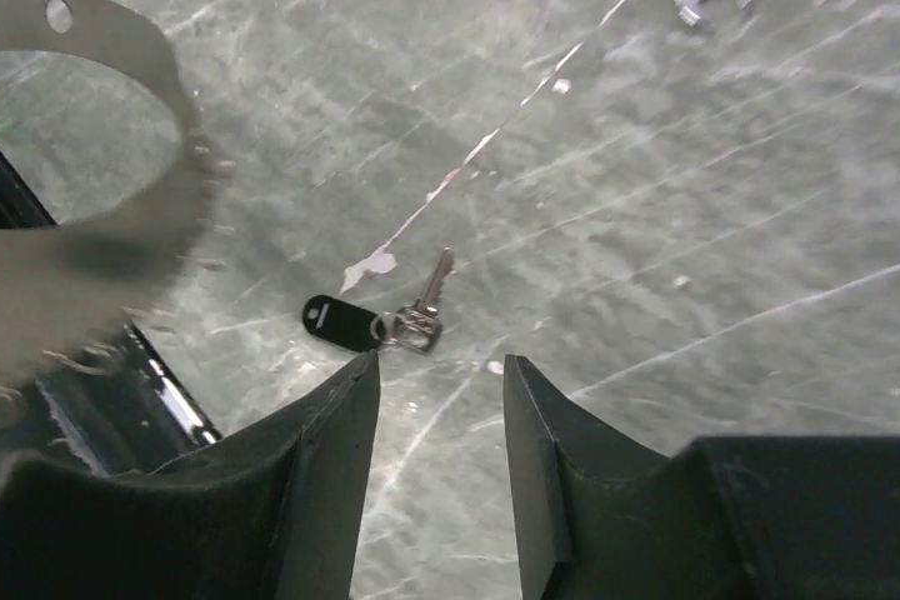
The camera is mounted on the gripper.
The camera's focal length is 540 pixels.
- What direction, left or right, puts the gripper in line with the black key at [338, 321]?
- Pretty sure it's left.
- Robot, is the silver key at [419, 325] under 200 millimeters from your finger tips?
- Yep
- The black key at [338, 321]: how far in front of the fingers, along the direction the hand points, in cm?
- Looks like 8.8 centimeters.
